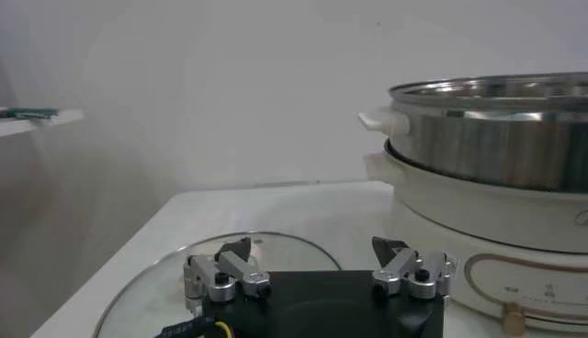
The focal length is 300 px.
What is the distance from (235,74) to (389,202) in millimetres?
400

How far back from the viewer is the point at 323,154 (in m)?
0.671

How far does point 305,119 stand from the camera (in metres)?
0.649

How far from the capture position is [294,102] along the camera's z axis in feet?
2.092

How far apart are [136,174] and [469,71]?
0.757 metres

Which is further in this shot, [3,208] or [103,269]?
[3,208]

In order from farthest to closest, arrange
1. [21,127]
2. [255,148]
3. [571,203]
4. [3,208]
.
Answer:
[3,208] > [255,148] > [21,127] > [571,203]

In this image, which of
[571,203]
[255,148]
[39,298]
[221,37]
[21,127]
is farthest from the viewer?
[39,298]

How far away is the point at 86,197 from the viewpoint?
0.717m

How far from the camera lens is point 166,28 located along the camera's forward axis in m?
0.596

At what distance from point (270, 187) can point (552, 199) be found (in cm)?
52.1

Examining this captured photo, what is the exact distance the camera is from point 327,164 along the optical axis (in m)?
0.679

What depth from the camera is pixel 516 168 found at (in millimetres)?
240

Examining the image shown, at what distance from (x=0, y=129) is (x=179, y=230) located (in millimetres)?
284

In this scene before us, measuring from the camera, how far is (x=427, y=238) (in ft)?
1.062

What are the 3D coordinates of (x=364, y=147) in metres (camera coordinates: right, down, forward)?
(0.148, -0.054, 0.665)

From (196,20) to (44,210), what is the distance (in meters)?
0.589

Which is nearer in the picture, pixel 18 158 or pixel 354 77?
pixel 354 77

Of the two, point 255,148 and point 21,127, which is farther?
point 255,148

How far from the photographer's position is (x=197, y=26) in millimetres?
592

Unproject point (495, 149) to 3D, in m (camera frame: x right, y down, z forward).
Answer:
(0.163, -0.019, 0.245)

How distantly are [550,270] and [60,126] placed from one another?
2.842 ft

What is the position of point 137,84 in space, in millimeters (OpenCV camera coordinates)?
(-336, -185, 632)
